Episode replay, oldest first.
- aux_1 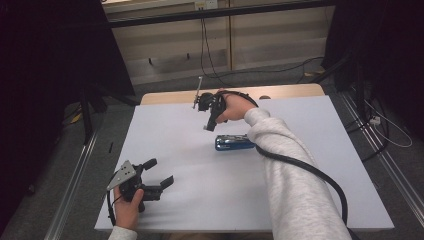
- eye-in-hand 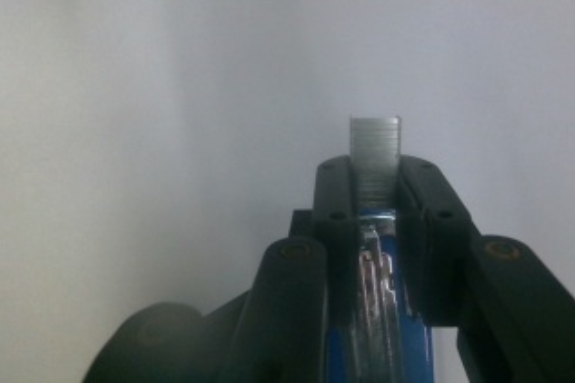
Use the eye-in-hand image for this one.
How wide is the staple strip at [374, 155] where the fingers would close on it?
1 cm
